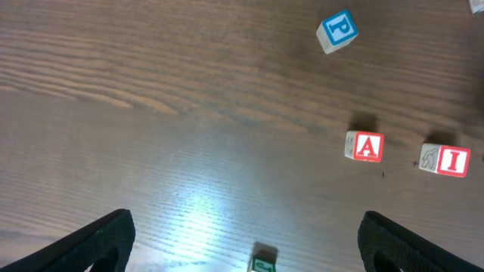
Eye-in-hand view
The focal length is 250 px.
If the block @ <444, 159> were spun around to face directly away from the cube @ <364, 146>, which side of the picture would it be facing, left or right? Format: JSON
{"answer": "right"}
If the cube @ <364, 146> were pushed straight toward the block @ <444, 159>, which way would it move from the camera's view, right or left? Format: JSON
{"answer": "right"}
